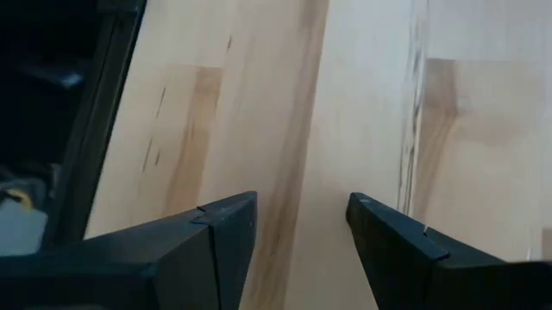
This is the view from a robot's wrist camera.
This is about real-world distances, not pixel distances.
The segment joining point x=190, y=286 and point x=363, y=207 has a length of 61mm.
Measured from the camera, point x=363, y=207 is 91mm away.
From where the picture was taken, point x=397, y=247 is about 71mm away.
